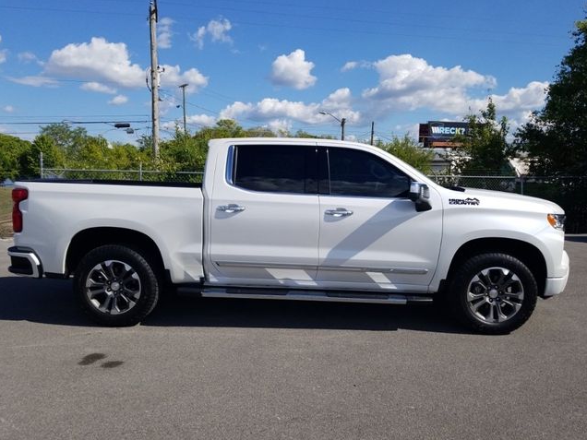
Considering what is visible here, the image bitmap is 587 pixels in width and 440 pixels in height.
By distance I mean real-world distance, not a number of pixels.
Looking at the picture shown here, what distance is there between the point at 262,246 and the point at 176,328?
4.14 feet

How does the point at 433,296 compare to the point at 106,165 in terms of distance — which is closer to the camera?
the point at 433,296

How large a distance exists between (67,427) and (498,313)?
3993 mm

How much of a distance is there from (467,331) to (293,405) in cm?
244

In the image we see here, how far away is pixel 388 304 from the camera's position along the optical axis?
6274 millimetres

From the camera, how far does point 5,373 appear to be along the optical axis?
4.07 m

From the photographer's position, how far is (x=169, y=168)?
56.7 feet

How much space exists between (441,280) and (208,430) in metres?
2.89

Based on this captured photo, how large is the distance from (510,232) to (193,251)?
3.17 meters

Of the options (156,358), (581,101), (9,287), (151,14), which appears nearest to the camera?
(156,358)

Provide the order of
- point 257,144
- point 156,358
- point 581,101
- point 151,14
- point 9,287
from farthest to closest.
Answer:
point 151,14, point 581,101, point 9,287, point 257,144, point 156,358

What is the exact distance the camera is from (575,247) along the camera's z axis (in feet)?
36.0

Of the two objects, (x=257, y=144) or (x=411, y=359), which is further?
(x=257, y=144)

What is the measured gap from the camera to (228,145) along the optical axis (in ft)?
17.4

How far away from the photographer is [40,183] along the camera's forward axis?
522 cm

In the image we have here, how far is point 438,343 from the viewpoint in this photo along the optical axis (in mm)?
4888

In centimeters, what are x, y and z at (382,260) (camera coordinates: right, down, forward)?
(89, 41, 506)

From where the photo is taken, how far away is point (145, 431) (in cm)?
321

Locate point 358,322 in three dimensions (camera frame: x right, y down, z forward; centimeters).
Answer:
(71, 112, 553)

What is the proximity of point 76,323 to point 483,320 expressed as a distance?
4253 mm

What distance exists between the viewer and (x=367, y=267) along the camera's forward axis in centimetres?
507

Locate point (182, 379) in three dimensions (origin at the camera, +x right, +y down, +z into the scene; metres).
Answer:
(-0.88, 1.26, 3.98)

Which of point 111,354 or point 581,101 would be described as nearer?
point 111,354
